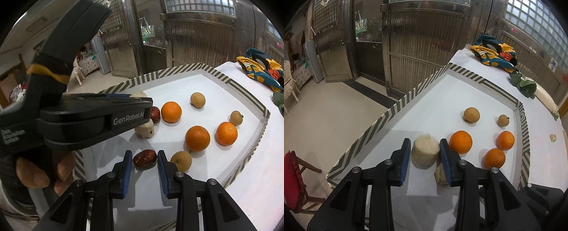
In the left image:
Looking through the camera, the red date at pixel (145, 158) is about 116 mm away.
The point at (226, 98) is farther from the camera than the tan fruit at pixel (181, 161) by 78 mm.
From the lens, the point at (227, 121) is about 147 mm away.
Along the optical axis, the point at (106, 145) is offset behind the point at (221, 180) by 58 mm.
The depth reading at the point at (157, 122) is 162 mm.
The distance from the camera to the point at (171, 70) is 220 mm.
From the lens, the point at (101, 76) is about 2379 mm away.
